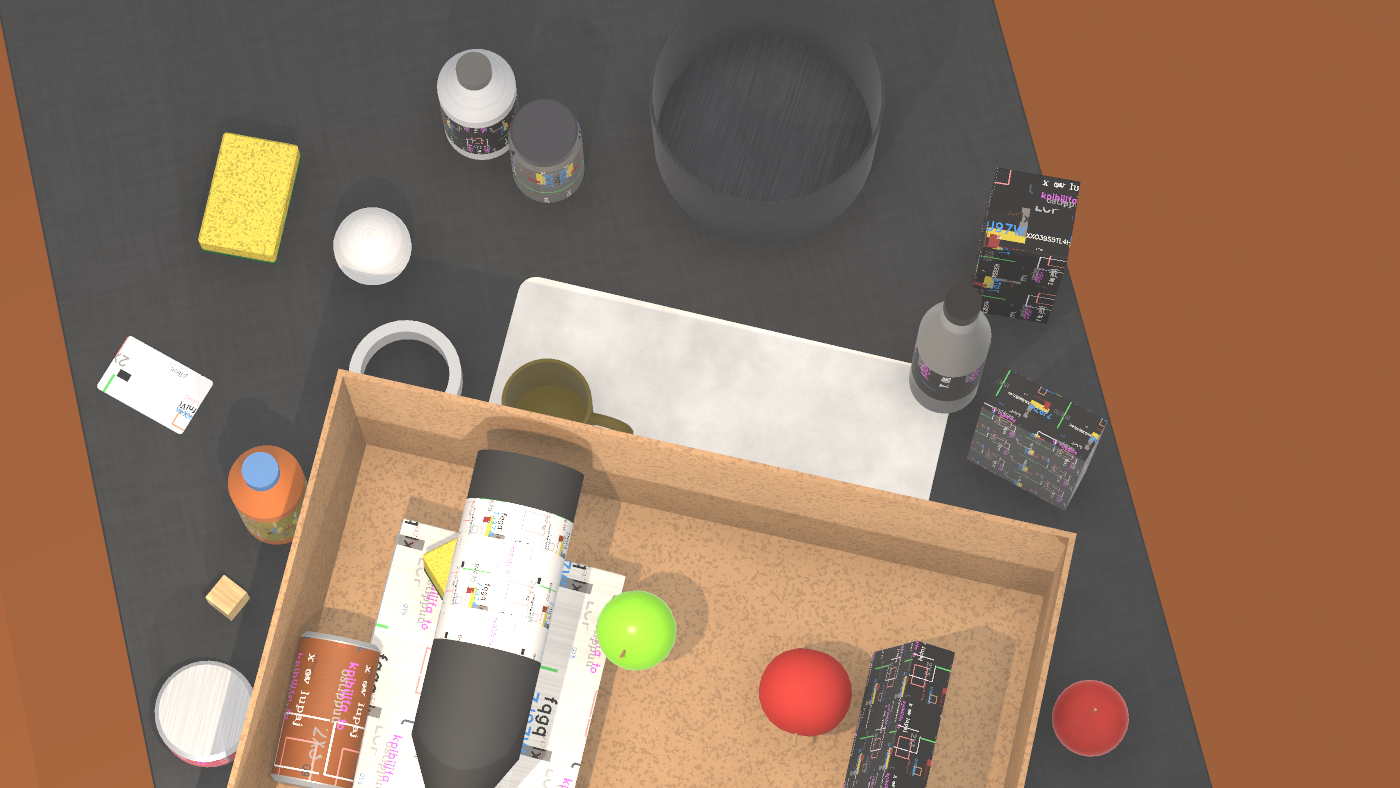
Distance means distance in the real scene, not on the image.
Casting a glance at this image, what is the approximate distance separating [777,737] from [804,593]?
0.125 meters

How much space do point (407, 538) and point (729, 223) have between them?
393mm

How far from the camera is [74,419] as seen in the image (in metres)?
3.970

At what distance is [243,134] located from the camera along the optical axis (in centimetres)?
319.5

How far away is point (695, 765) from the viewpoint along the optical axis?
3.045 meters

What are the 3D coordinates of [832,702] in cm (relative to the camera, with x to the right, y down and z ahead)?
(10.9, 25.3, 299.2)

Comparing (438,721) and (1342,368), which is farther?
(1342,368)

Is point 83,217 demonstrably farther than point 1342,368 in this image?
No

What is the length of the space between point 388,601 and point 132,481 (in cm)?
27.0

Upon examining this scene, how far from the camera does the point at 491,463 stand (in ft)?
9.519

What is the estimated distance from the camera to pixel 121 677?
12.778 feet

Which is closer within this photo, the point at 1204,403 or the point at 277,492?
the point at 277,492

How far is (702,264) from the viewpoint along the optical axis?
10.382 ft

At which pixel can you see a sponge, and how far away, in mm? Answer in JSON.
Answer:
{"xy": [249, 198], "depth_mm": 3150}

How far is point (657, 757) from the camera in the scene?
3047 millimetres

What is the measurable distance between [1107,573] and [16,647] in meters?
1.352

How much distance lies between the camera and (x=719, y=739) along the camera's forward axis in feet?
10.010

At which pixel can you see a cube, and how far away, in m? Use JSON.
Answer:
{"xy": [227, 597], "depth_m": 3.060}

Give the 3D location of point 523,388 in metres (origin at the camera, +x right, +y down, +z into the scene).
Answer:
(-0.150, -0.005, 3.112)
